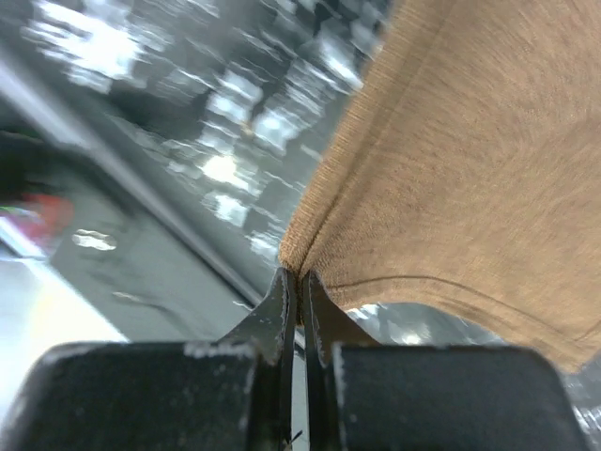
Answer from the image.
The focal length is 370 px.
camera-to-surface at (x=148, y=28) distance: 234 millimetres
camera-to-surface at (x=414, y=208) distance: 182 millimetres
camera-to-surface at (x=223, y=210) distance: 266 millimetres
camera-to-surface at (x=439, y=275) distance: 203 millimetres
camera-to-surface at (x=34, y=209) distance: 304 millimetres
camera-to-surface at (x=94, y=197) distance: 286 millimetres
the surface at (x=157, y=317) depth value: 311 millimetres
